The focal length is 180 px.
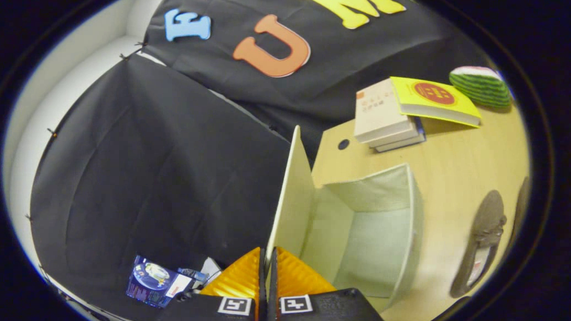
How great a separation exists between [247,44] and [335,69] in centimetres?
40.0

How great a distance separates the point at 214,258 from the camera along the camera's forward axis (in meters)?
0.837

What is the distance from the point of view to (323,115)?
86.8cm

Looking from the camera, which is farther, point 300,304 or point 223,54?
point 223,54

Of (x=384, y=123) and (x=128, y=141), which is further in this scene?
(x=128, y=141)

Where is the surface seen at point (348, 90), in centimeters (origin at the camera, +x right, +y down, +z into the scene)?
(27.7, -35.0, 69.7)

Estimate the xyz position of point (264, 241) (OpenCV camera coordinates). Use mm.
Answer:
(-115, 551, 972)

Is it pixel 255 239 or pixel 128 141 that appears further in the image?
pixel 255 239

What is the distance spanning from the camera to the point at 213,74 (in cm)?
81.7

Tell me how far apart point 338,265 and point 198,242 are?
79.6 centimetres

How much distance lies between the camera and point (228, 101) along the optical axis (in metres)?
0.965

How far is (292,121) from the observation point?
986 mm

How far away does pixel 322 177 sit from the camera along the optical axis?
695 mm

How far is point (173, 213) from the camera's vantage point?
30.07 inches

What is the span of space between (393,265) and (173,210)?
0.954m

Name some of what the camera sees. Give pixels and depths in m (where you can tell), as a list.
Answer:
- wooden table (464, 161)
- yellow book (434, 101)
- blue packet (155, 282): 0.466 m
- storage box (405, 232): 0.300 m

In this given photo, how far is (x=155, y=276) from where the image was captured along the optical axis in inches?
18.93

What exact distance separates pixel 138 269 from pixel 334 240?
83.2 cm
